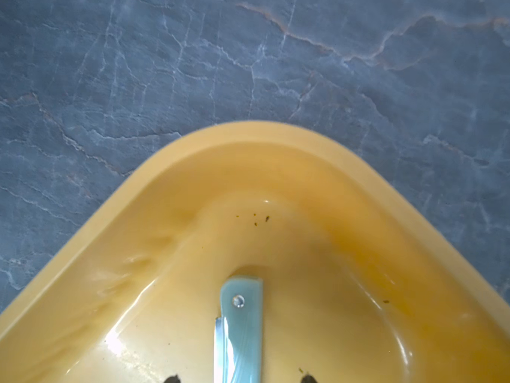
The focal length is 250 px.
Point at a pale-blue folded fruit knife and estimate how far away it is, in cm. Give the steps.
Pixel: (240, 361)
Opposite edges: (215, 358), (261, 359)
Size in pixels = sqrt((261 - 215)^2 + (359 - 358)^2) = 46 px
Physical size: about 2.3 cm
Distance from the camera = focal length * physical size / size in pixels = 250 * 2.3 / 46 = 12.5 cm
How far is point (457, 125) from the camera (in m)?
0.139
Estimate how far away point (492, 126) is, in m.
0.138
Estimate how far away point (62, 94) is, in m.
0.153
